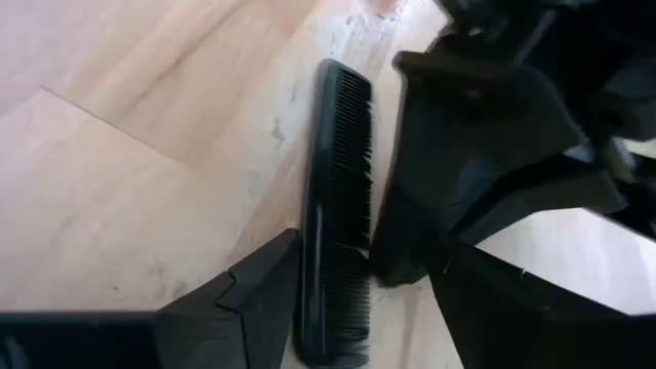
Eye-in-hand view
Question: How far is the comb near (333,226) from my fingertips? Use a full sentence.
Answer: The gap between the jaw tips and the comb near (333,226) is about 1.1 cm.

